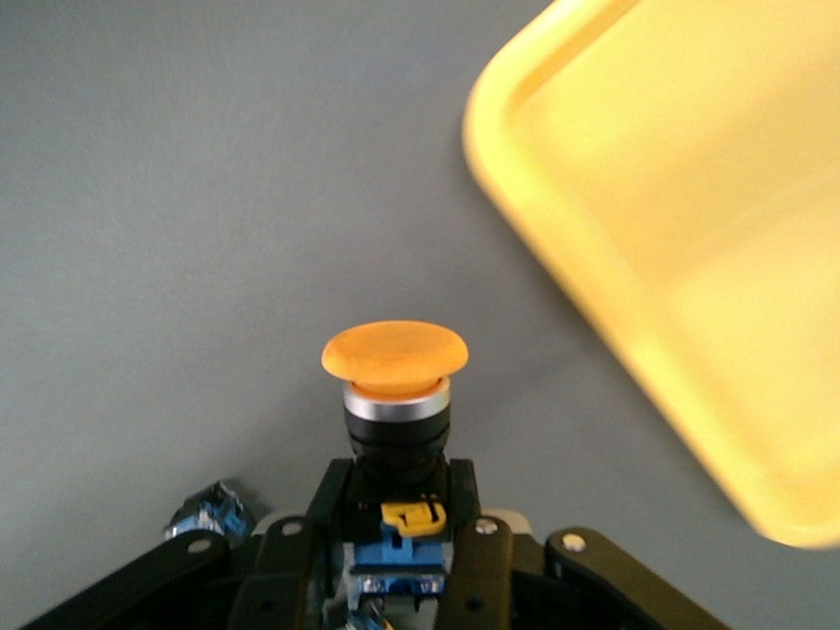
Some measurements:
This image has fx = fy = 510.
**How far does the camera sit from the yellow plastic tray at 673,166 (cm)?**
~23.7cm.

